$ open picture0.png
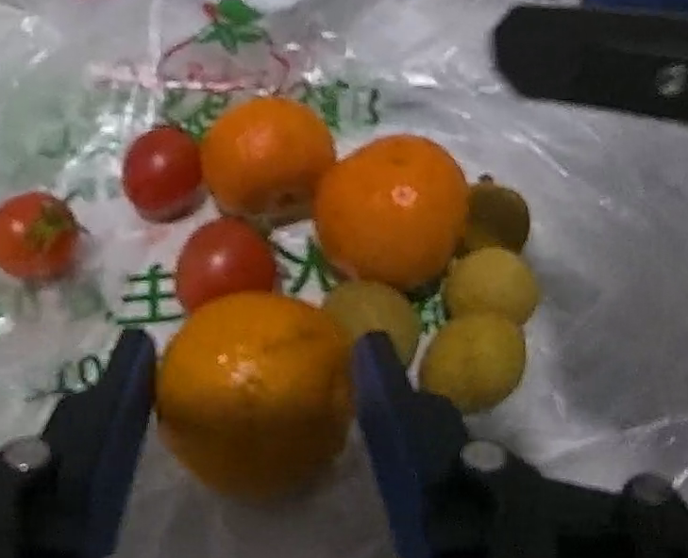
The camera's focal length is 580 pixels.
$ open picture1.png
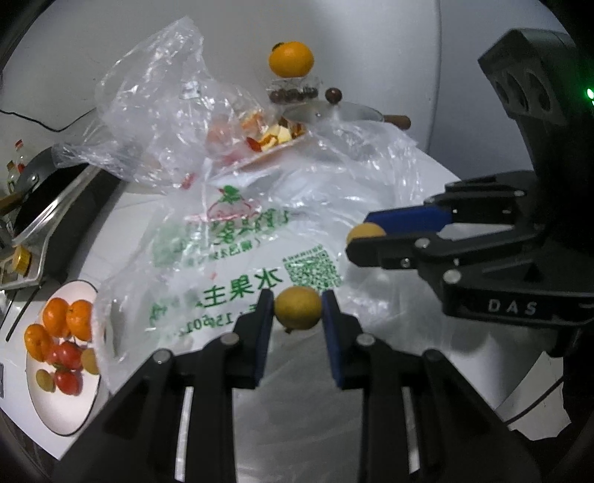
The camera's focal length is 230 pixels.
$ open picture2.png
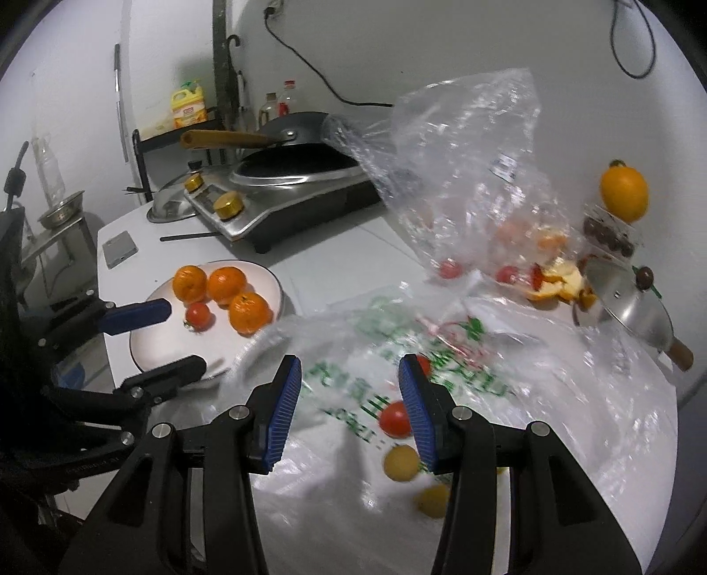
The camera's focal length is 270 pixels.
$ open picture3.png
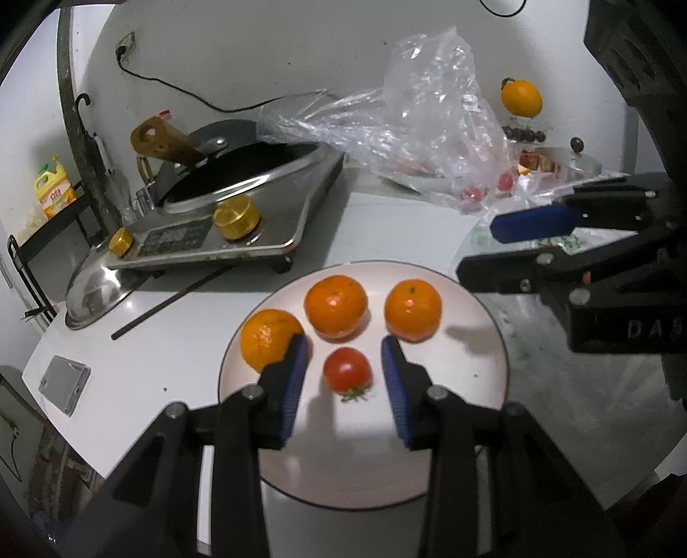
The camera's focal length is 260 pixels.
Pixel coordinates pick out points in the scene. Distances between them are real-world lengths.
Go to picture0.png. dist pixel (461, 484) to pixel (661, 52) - 3 in
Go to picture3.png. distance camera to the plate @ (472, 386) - 5 in
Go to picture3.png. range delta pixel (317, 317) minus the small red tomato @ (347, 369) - 1 in
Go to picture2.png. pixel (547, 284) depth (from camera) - 11 in
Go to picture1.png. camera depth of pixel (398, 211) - 5 in
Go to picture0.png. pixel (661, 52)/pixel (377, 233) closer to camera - pixel (661, 52)
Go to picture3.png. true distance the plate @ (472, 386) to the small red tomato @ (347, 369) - 3 in
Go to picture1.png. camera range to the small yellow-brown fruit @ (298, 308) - 4 in
